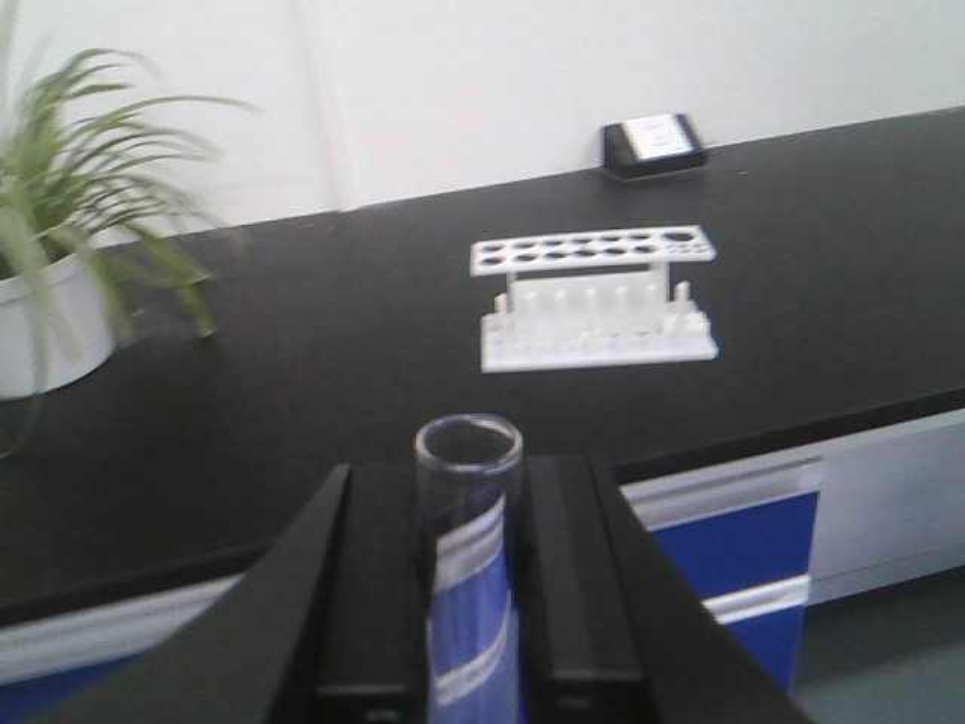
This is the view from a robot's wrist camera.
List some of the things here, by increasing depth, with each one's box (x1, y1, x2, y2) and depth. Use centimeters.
1. white tube rack: [470, 225, 718, 373]; 72.6 cm
2. black electronic device: [602, 113, 707, 181]; 119.0 cm

